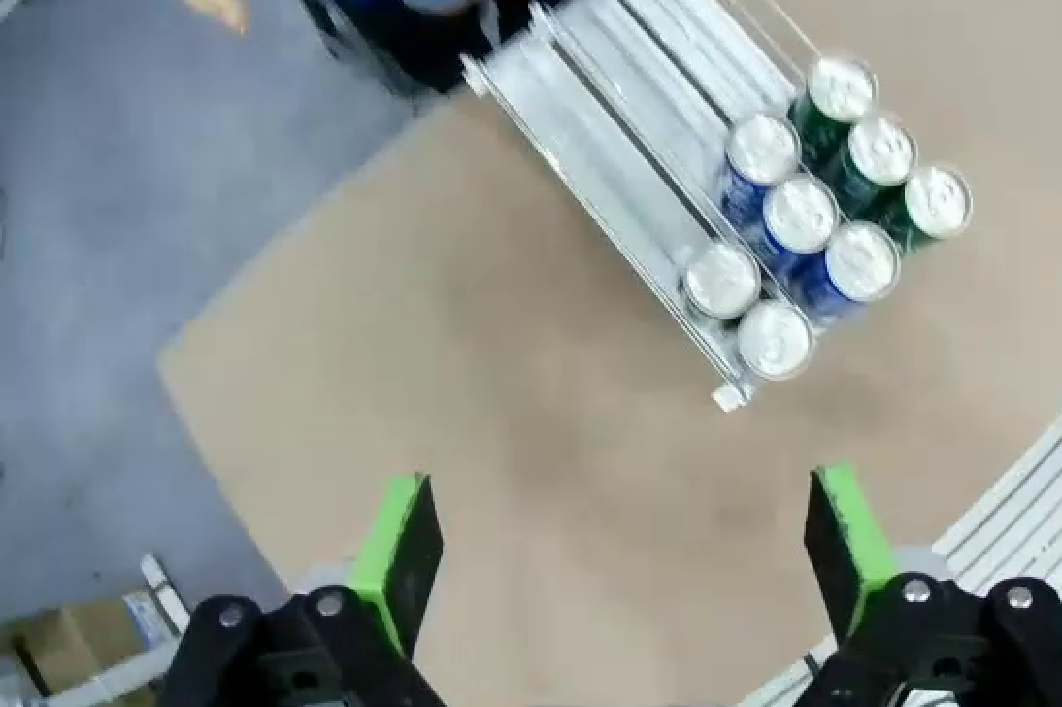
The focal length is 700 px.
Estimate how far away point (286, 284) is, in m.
0.612
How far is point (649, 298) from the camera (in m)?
0.599
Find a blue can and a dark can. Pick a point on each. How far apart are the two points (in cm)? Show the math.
Blue can: pixel (762, 152), depth: about 46.7 cm
Dark can: pixel (857, 270), depth: about 45.0 cm
Difference in the image plane: about 10.2 cm
Depth difference = 46.7 - 45.0 = 1.7 cm
Distance = sqrt(difference in the image plane^2 + depth difference^2) = sqrt(10.2^2 + 1.7^2) = 10.3 cm
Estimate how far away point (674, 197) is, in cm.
60.4
